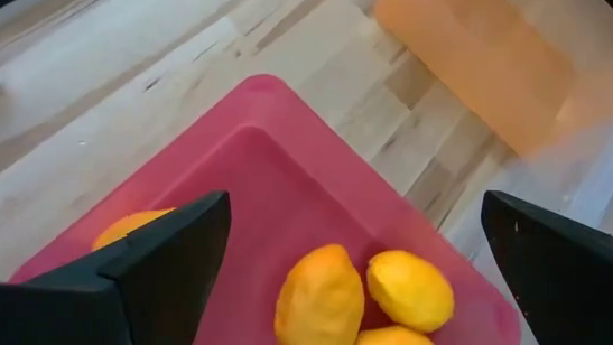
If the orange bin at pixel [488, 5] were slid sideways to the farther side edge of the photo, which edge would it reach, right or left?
Left.
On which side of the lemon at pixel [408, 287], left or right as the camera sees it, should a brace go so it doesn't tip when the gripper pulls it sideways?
Left.
